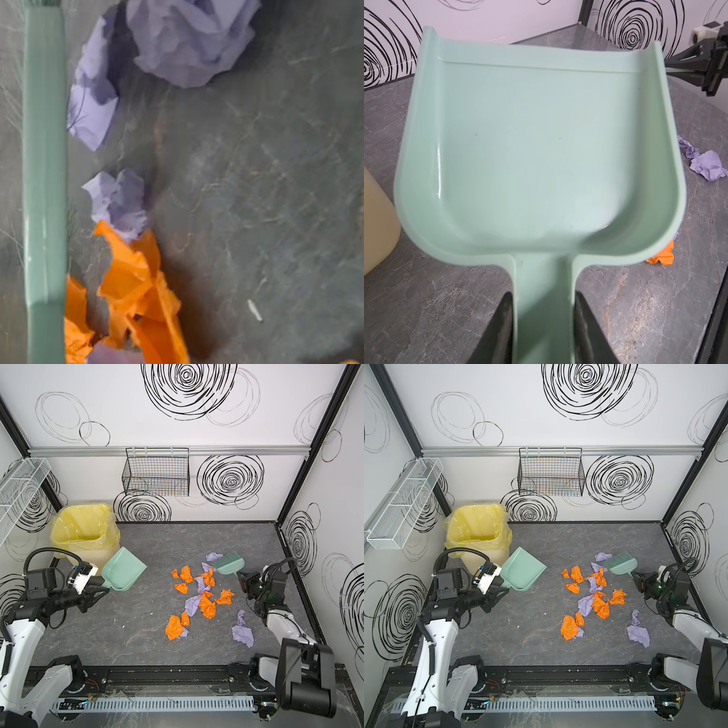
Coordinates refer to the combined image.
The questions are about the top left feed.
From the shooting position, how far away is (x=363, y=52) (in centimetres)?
16.9

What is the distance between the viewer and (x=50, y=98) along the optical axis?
9.5cm

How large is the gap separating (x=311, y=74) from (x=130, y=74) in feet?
0.369

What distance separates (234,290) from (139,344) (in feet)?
0.208

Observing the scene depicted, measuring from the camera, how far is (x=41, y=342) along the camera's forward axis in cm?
9.2

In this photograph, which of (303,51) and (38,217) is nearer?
(38,217)

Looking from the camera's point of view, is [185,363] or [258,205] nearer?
[258,205]

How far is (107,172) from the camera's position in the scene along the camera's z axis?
0.939 feet

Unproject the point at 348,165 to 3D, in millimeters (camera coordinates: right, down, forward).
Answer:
(52, -6, 177)

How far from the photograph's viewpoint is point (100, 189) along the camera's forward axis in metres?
0.281

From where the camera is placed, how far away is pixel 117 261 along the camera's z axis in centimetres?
26.2

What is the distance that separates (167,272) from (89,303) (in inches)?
3.87

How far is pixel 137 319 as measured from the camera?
249 millimetres

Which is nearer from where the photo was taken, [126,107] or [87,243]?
[126,107]

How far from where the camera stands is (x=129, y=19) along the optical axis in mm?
218

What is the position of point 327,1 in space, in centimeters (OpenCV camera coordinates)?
(4.7, -5.9, 17.5)
